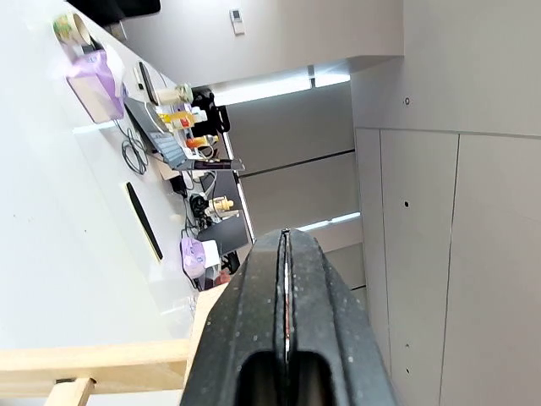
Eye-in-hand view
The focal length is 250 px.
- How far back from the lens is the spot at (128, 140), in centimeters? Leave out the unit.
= 68.2
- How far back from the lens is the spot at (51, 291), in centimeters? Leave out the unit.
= 31.6
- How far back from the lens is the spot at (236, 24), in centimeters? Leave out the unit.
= 189.9
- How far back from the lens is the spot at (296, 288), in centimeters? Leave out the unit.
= 6.4
